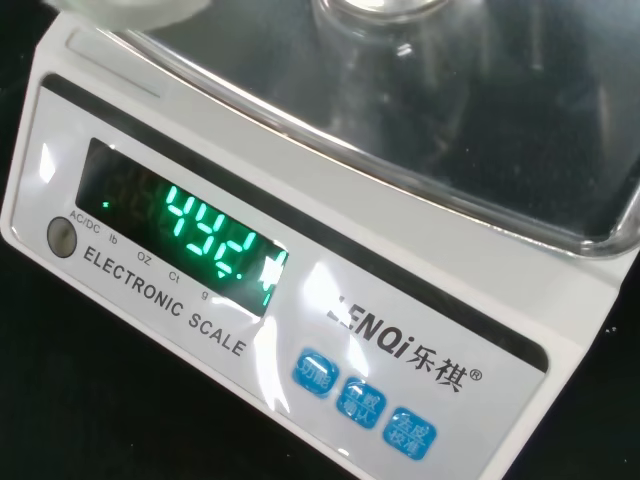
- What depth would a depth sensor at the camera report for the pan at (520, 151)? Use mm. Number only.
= 150
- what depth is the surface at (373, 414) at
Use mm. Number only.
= 177
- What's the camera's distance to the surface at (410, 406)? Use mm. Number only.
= 172
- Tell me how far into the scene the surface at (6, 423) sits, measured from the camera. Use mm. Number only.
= 226
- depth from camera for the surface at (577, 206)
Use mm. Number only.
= 143
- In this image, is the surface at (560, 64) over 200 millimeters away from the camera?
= no
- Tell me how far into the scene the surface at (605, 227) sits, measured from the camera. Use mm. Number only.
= 139
